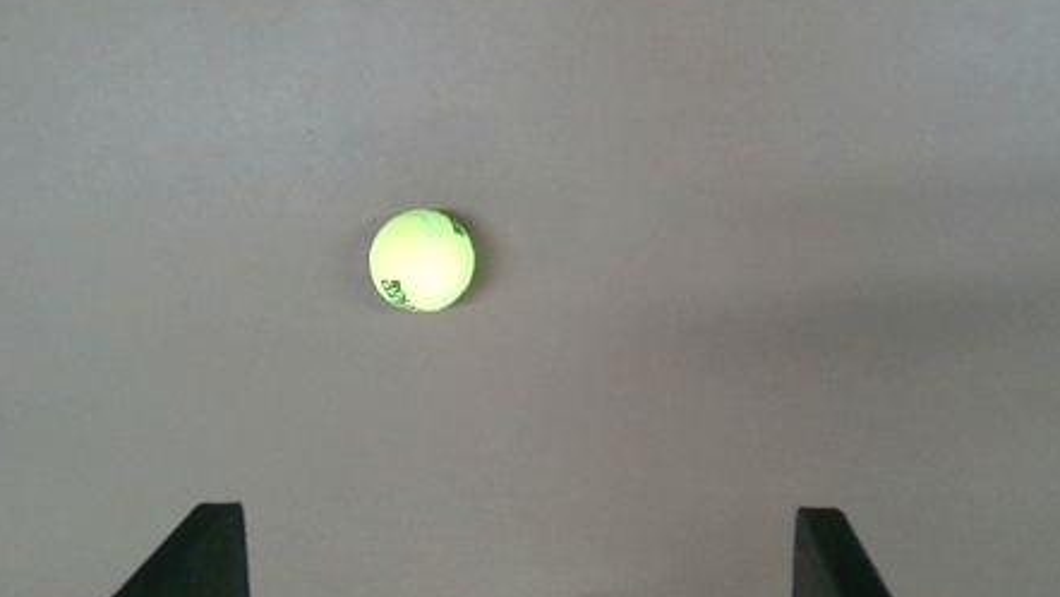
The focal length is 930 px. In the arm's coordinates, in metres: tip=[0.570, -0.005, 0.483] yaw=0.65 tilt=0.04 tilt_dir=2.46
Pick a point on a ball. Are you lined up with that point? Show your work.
Ball: pixel (423, 252)
Where the gripper would land: (572, 266)
Offset right in the picture: about -0.094 m
Offset up in the picture: about 0.016 m
Picture right, in the arm's axes = (cos(yaw), sin(yaw)) = (cos(0.65), sin(0.65)) = (0.796, 0.605)
Picture up, in the arm's axes = (-sin(yaw), cos(yaw)) = (-0.605, 0.796)
Move = offset right * picture right + offset up * picture up = -0.094 * (0.796, 0.605) + 0.016 * (-0.605, 0.796) = (-0.085, -0.044) m
New position = tip + move = (0.570, -0.005) + (-0.085, -0.044) = (0.485, -0.049) m
Distance to move = sqrt((-0.085)^2 + (-0.044)^2) = 0.096 m
Lined up (within 0.02 m)? 0.096 >= 0.02, so no
